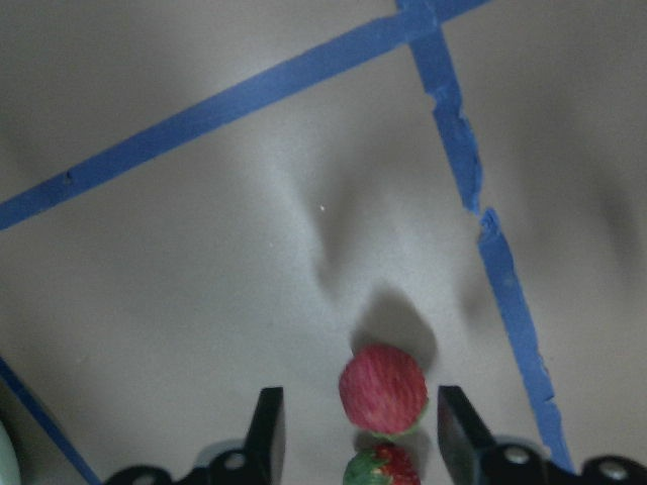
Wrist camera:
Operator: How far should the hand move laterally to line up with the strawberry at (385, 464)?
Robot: 1.2 cm to the right.
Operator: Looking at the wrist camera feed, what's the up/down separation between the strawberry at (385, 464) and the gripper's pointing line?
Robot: 3.5 cm down.
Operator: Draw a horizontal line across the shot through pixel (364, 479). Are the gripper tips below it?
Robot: No.
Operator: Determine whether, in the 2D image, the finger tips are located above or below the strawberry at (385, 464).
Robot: Above.
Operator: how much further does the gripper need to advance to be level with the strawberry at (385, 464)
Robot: 2.8 cm.
